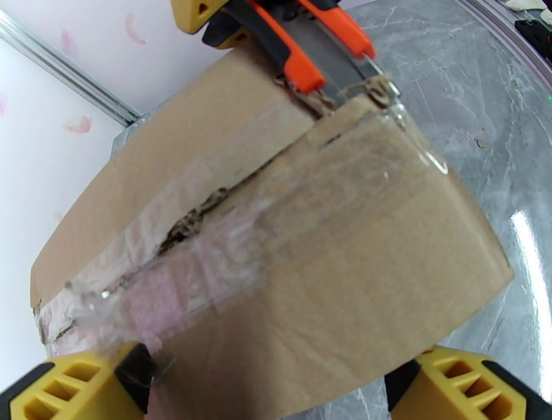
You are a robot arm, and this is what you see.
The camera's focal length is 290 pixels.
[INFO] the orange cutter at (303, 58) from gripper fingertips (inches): 3.9
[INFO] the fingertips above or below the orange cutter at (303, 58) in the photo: below
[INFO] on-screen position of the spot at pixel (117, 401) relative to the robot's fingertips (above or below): below
